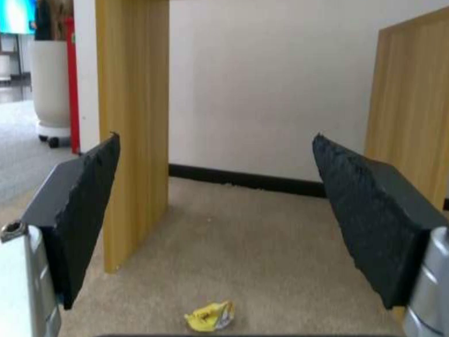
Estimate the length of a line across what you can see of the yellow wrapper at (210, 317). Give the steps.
Physical size ≈ 11.1 cm
Edges: (189, 327), (234, 308)
Size in the image = √((234 - 189)² + (327 - 308)²) = 49 px
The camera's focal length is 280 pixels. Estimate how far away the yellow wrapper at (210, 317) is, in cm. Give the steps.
Depth = focal length × physical size / size in the image = 280 × 11.1 / 49 = 63.4 cm
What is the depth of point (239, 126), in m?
1.306
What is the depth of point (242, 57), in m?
1.256
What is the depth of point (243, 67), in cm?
126.1
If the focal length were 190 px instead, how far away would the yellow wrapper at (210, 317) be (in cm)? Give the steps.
Depth = focal length × physical size / size in the image = 190 × 11.1 / 49 = 43.0 cm
